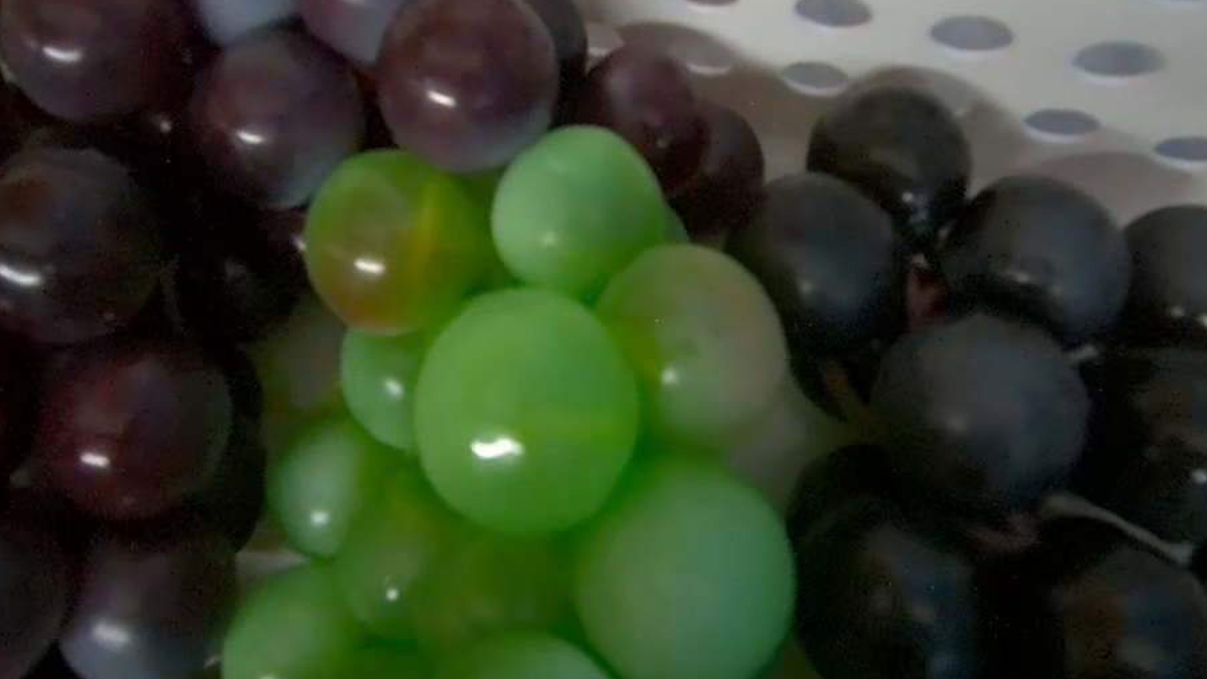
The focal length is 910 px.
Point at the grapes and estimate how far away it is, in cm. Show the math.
Location: (526, 406)
Endpoints: (436, 338), (615, 491)
Size in the image = √((615 - 436)² + (491 - 338)²) = 235 px
Actual size ≈ 2.1 cm
Depth = focal length × actual size / size in the image = 910 × 2.1 / 235 = 8.1 cm
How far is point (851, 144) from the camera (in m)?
0.104
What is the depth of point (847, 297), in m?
0.094
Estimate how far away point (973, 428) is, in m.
0.085
